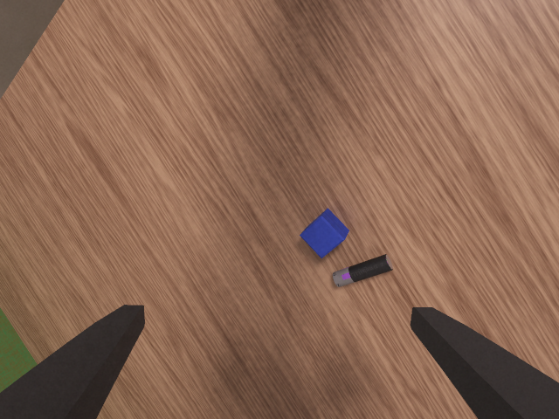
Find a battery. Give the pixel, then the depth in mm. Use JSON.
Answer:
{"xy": [362, 271], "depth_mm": 301}

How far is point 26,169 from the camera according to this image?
43.1cm

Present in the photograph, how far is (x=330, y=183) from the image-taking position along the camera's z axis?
304 millimetres

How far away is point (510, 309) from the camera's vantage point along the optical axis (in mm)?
284

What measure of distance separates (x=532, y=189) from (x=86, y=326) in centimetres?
53.3

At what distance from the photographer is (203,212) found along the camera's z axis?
14.02 inches

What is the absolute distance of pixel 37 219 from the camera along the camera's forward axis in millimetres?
449

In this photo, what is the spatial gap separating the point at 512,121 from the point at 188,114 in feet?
0.869

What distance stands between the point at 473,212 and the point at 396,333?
0.127 meters

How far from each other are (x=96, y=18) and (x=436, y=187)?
0.358 meters

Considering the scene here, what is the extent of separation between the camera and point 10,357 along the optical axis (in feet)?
1.704

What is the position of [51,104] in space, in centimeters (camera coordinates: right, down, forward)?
(-26.8, -12.3, 38.8)

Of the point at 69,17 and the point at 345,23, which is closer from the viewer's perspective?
the point at 345,23

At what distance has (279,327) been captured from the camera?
36.2 cm

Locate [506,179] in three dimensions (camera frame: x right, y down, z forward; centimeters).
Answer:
(16.3, -2.2, 26.1)

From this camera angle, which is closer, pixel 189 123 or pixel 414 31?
pixel 414 31

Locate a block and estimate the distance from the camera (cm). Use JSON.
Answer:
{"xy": [325, 233], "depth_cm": 28.9}

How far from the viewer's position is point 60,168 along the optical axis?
409 millimetres
